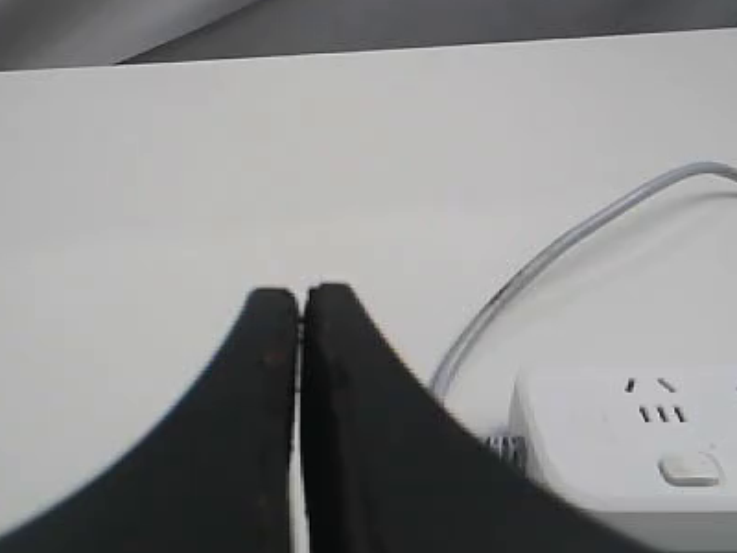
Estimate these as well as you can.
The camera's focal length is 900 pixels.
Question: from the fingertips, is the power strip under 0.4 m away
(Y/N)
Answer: Y

